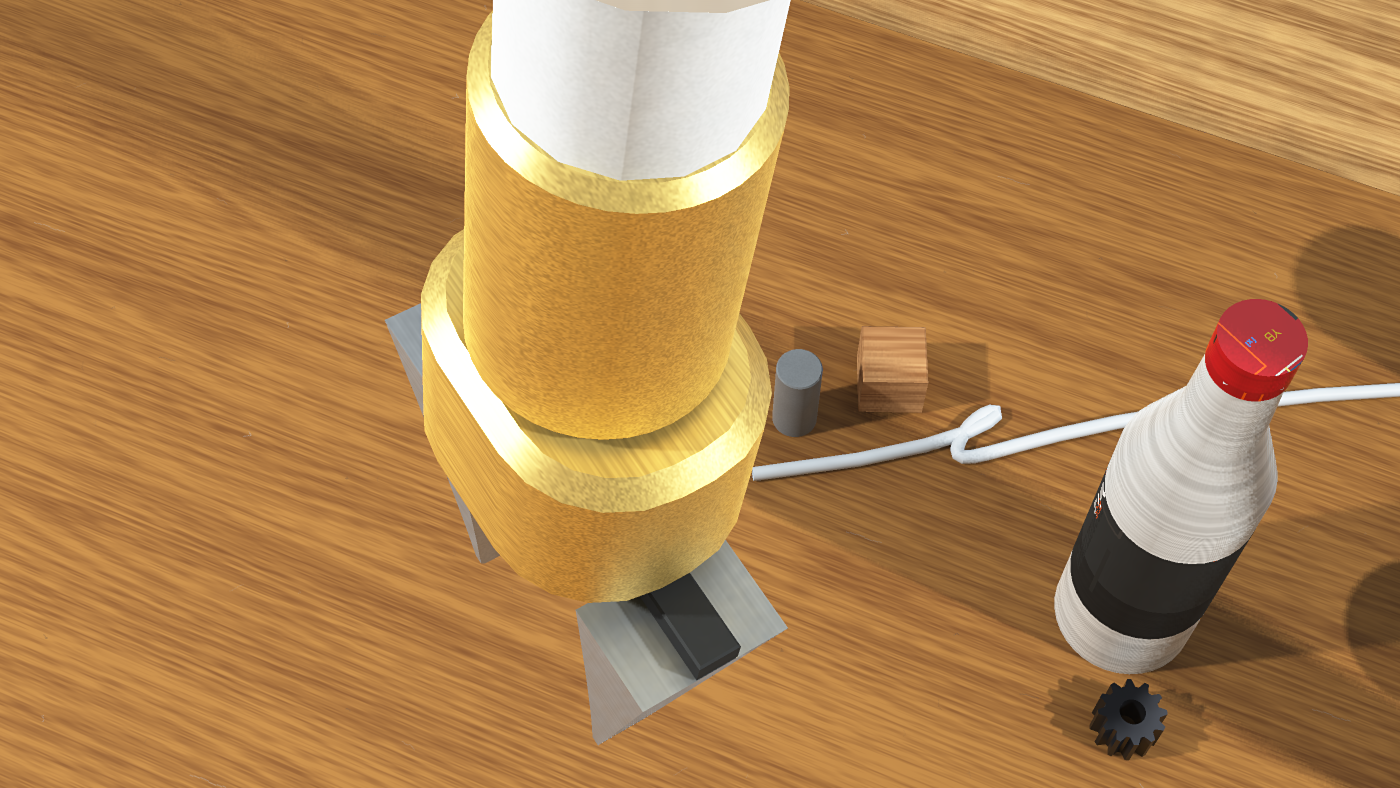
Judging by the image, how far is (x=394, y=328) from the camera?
392mm

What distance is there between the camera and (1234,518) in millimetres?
691

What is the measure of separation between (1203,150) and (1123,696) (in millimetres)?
306

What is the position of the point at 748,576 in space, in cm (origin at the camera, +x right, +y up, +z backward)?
(1.0, -3.6, -37.3)

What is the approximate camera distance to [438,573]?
0.837 meters

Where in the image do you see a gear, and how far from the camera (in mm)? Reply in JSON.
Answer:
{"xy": [1132, 708], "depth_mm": 798}

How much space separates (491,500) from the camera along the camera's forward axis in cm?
34.4

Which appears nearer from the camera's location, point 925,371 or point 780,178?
point 925,371

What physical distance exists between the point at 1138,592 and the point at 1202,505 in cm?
7.3

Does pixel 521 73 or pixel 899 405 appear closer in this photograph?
pixel 521 73

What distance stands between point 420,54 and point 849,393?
293 mm

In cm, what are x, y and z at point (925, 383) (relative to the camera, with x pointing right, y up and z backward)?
(10.1, 0.5, -85.4)

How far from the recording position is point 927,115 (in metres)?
0.963

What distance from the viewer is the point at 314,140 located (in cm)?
95.3

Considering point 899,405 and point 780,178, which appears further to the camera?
point 780,178

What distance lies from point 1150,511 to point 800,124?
0.337 m

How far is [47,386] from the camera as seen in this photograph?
883mm

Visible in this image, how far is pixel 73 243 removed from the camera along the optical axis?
0.922 meters
